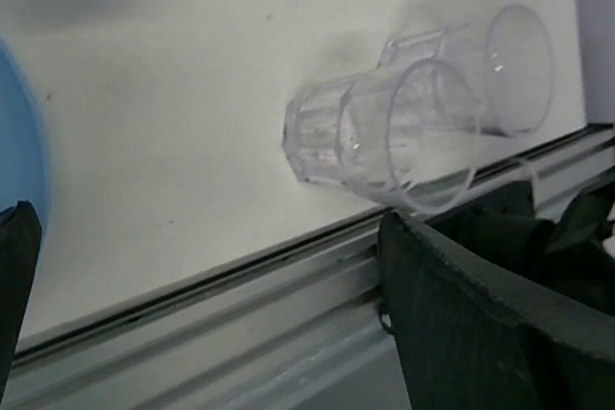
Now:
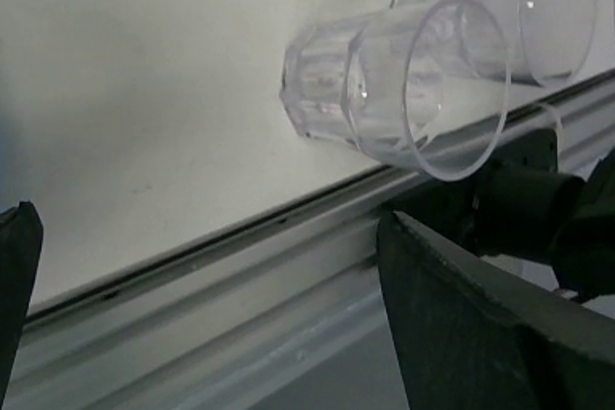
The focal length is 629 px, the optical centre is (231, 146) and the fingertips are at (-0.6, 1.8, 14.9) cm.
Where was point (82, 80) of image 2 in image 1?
[117, 128]
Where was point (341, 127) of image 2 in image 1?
[336, 171]
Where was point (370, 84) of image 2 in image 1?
[361, 136]
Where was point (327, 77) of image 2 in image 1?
[322, 128]
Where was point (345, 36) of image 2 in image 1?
[337, 92]
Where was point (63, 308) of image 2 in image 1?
[93, 329]
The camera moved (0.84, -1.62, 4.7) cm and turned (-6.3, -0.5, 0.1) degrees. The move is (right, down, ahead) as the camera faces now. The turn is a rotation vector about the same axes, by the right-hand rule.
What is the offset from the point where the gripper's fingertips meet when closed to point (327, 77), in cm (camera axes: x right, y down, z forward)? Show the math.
Same point in image 1: (322, 128)
Lens distortion: small
Without the rotation = (322, 128) rotated by (6.3, 0.5, -0.1) degrees = (328, 58)
Parallax in y = 58 - 77 = -19 px
Pixels from centre = 58 - 146 = -88 px
Depth = (focal length * move down - pixels from centre * move ahead) / parallax = (629 * (-1.62) - (-88) * 4.7) / (-19) = (-1018.98 - (-413.6)) / (-19) = -605.38 / (-19) = 31.9 cm
Right of the camera = (x - centre x) * depth / focal length = (327 - 231) * 31.9 / 629 = 4.9 cm
Down from the camera = (y - centre y) * depth / focal length = (77 - 146) * 31.9 / 629 = -3.5 cm
From the fingertips = (right, down, depth) - fingertips = (4.9, -3.5, 31.9) - (-0.6, 1.8, 14.9) = (5.5, -5.3, 17.0) cm
Between the fingers? no
